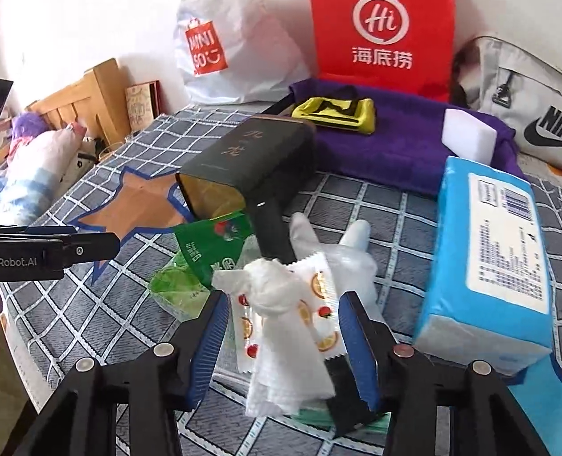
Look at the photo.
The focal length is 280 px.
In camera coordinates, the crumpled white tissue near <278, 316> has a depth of 13.4 centimeters.
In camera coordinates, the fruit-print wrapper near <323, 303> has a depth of 14.9 centimeters.
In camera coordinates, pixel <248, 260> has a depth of 18.0 centimeters.
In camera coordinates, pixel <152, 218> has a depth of 27.3 centimeters.
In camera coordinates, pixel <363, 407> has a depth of 12.3 centimeters.
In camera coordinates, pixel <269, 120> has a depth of 26.7 centimeters.
